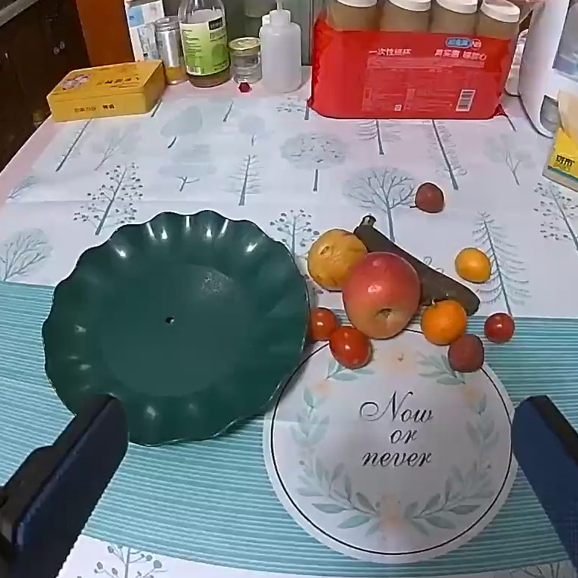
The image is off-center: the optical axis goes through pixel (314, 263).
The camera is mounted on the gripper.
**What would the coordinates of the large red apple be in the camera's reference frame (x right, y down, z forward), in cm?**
(5.2, 1.3, 35.5)

